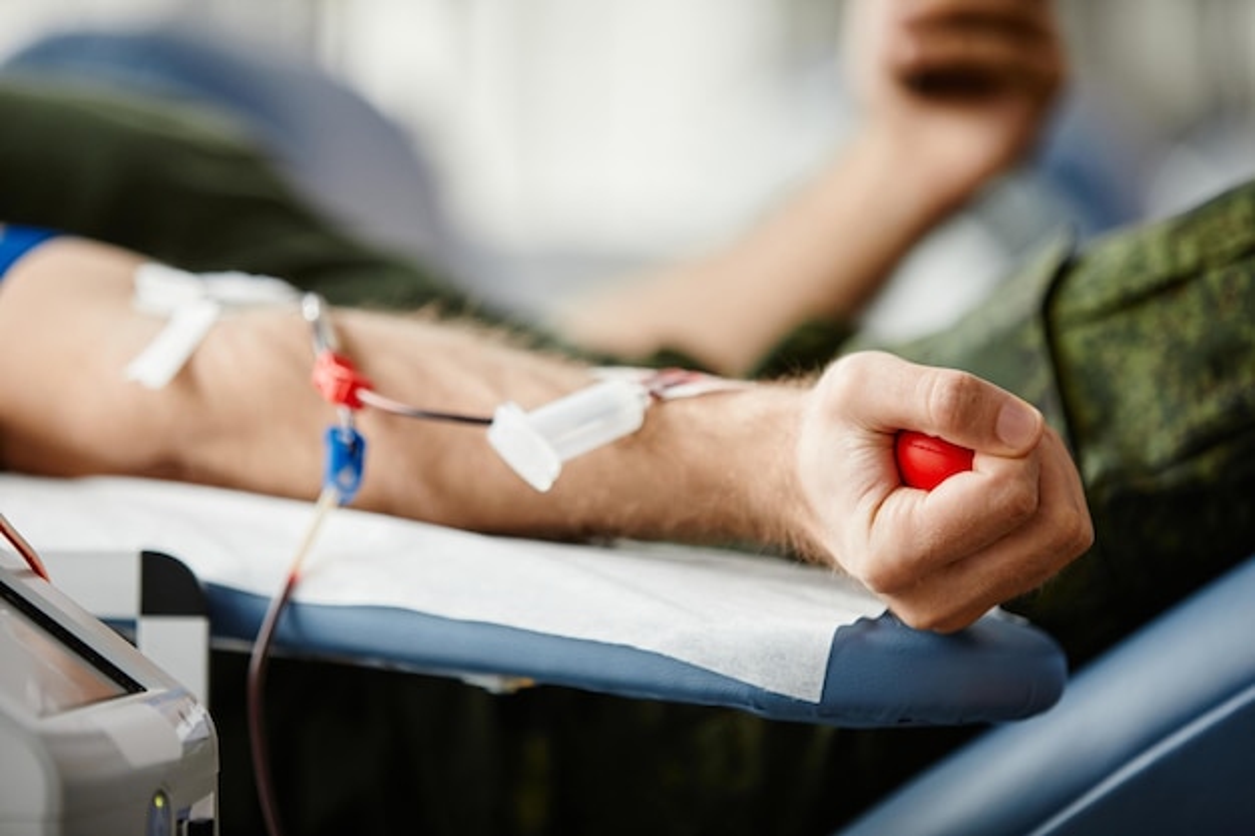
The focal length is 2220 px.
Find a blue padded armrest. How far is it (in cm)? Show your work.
Location: (851, 682)
Edge pixels: (213, 622), (1061, 688)
Size in the image = √((1061 - 213)² + (688 - 622)²) = 851 px
Actual size ≈ 29.8 cm
Distance from the camera = focal length · actual size / size in the image = 2220 · 29.8 / 851 = 77.7 cm
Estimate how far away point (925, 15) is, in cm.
122.6
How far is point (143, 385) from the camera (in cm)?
91.0
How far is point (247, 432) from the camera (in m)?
0.915
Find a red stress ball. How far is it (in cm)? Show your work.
Location: (929, 460)
Edge pixels: (895, 452), (971, 466)
Size in the image = √((971 - 895)² + (466 - 452)²) = 77 px
Actual size ≈ 2.6 cm
Distance from the camera = focal length · actual size / size in the image = 2220 · 2.6 / 77 = 75.0 cm
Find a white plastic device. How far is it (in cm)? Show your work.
Location: (566, 428)
Edge pixels: (498, 454), (648, 395)
Size in the image = √((648 - 498)² + (454 - 395)²) = 161 px
Actual size ≈ 6.2 cm
Distance from the camera = focal length · actual size / size in the image = 2220 · 6.2 / 161 = 85.5 cm
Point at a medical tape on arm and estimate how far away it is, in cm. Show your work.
Location: (193, 313)
Edge pixels: (127, 365), (279, 279)
Size in the image = √((279 - 127)² + (365 - 279)²) = 175 px
Actual size ≈ 7.5 cm
Distance from the camera = focal length · actual size / size in the image = 2220 · 7.5 / 175 = 95.1 cm
